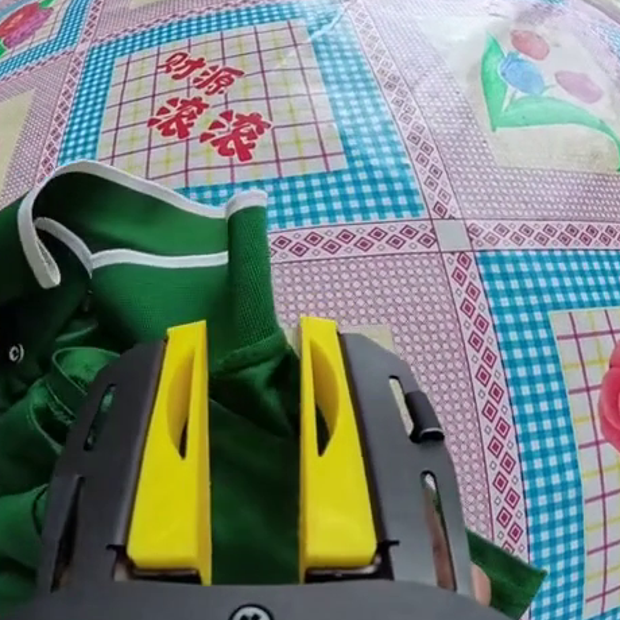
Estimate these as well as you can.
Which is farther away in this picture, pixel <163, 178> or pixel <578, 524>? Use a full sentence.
Checking pixel <163, 178> against pixel <578, 524>, the farther from the camera turns out to be pixel <163, 178>.

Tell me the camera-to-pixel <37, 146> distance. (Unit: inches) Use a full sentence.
From the lens, pixel <37, 146> is about 9.7 in away.

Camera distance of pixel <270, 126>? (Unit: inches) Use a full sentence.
Pixel <270, 126> has a depth from the camera of 9.2 in.

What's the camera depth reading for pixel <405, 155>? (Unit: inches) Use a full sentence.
The estimated depth of pixel <405, 155> from the camera is 8.8 in.

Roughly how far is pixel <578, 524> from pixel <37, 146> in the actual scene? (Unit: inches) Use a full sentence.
A straight line from pixel <578, 524> to pixel <37, 146> would be 17.9 in long.

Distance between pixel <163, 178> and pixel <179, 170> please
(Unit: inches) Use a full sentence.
Pixel <179, 170> lies at a distance from pixel <163, 178> of about 0.5 in.

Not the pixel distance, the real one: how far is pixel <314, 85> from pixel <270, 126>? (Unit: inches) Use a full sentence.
A string stretched from pixel <314, 85> to pixel <270, 126> would measure 2.0 in.

